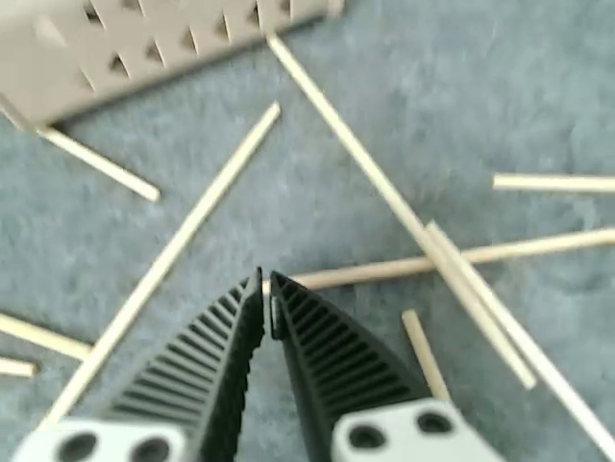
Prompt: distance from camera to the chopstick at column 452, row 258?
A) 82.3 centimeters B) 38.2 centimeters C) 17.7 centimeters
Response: C)

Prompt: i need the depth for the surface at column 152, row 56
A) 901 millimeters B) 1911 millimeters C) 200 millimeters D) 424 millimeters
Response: C)

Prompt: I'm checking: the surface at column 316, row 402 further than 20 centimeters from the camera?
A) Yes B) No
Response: B)

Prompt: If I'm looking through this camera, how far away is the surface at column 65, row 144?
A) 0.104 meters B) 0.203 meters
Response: B)

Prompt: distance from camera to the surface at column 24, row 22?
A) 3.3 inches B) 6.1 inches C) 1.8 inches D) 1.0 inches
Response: B)

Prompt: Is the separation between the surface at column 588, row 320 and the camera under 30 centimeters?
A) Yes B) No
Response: A)

